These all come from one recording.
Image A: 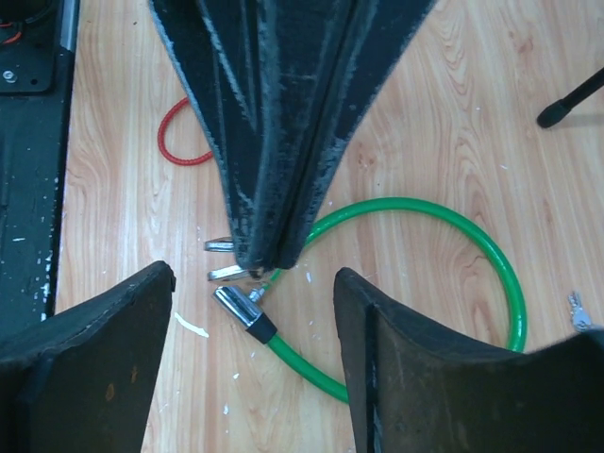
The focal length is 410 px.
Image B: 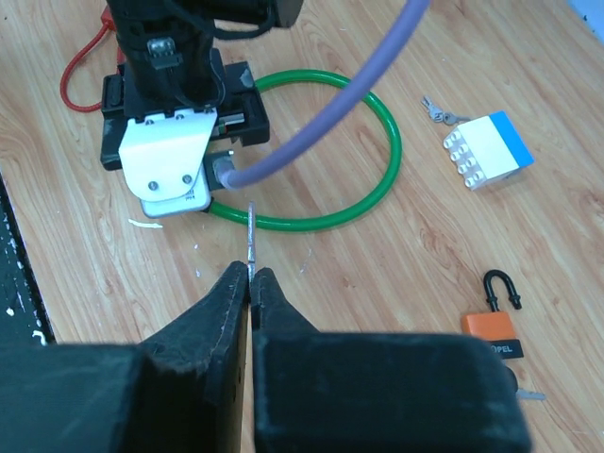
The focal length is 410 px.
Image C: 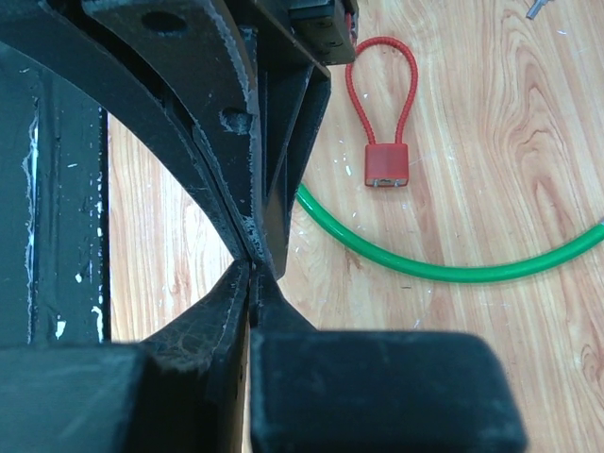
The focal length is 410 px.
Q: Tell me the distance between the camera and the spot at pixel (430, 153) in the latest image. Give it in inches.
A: 13.5 inches.
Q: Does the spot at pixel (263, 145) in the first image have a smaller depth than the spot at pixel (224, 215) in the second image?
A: Yes.
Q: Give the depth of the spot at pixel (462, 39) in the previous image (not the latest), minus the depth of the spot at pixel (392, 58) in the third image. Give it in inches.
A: 5.7 inches.
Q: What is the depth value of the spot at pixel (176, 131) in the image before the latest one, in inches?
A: 9.8 inches.
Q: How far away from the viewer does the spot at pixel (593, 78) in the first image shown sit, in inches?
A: 14.8 inches.
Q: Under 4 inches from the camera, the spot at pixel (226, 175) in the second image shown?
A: No.
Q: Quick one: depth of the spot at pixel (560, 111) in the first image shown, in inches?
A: 15.8 inches.
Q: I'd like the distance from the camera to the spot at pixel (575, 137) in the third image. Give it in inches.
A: 13.5 inches.
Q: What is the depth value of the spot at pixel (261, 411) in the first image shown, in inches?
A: 12.5 inches.
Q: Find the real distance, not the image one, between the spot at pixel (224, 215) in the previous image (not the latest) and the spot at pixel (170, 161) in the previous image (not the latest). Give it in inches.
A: 6.0 inches.
